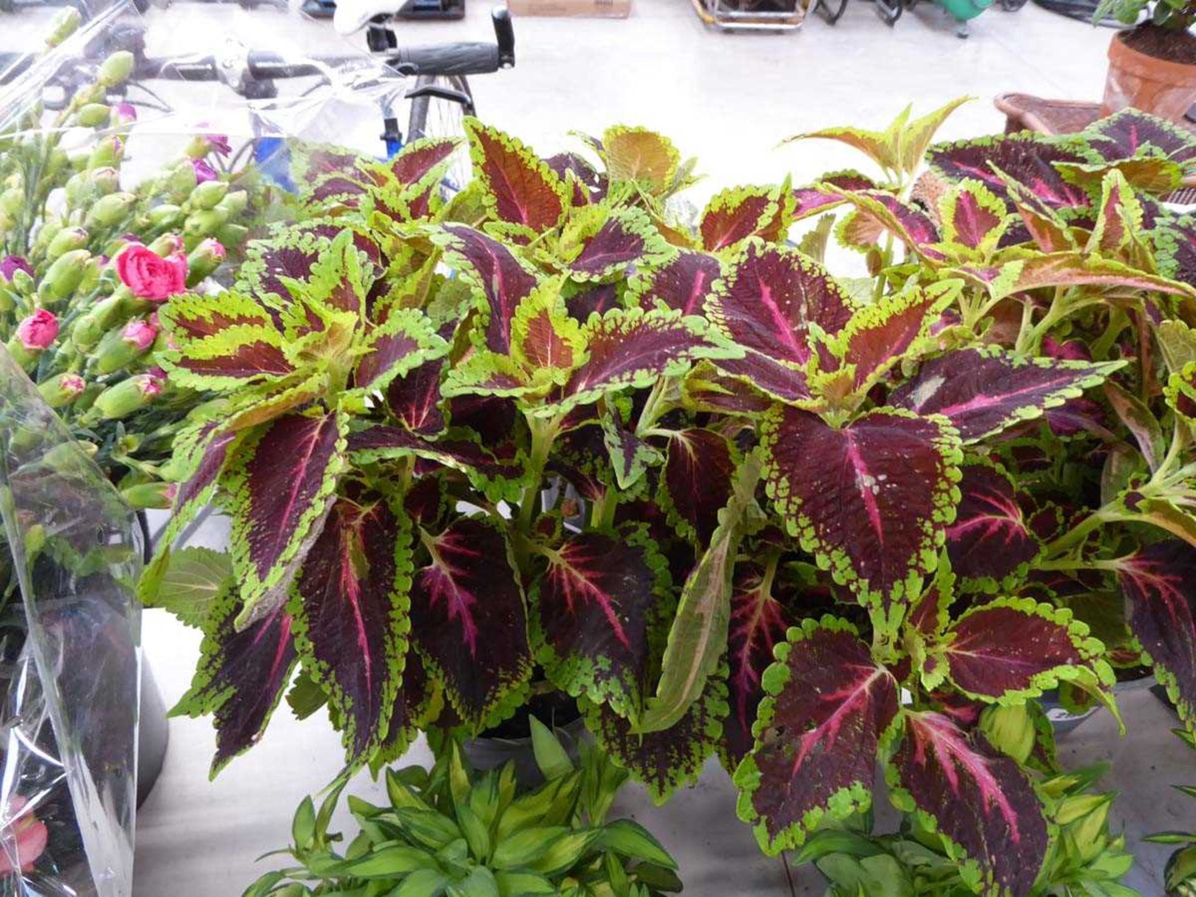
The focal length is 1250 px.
### How much length does the black handlebar grip at pixel 446,59 have? In cm, please.
Probably 12.4 cm.

### The black handlebar grip at pixel 446,59 less wide than 6 cm? Answer yes or no.
yes

### Okay, the black handlebar grip at pixel 446,59 versus the purple and green coleus leaf at pixel 357,616: which one's closer to the camera?
The purple and green coleus leaf, I think.

### What would the purple and green coleus leaf at pixel 357,616 measure tip to tip? In cm, please.
It's about 10.0 cm long.

### Could you tell me how long the green leaf at pixel 702,612 is in the real world? In cm, please.
It's about 11.4 cm long.

### Jaw opening for the purple and green coleus leaf at pixel 357,616? In cm, please.
The purple and green coleus leaf at pixel 357,616: about 4.5 cm.

